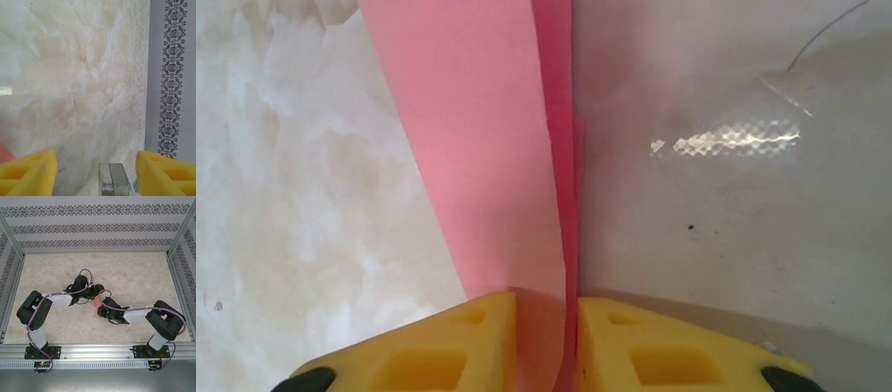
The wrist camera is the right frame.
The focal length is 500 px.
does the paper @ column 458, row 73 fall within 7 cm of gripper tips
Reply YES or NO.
YES
